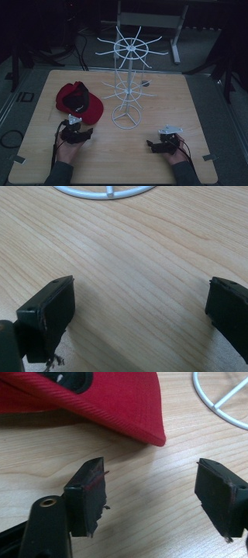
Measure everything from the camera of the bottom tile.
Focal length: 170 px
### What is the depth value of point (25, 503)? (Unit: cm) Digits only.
12.6

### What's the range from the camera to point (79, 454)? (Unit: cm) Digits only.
14.6

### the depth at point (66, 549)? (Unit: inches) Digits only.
2.0

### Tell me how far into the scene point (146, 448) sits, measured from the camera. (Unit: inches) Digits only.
6.1

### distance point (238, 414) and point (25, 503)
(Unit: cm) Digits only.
22.9

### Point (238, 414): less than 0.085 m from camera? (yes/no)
no

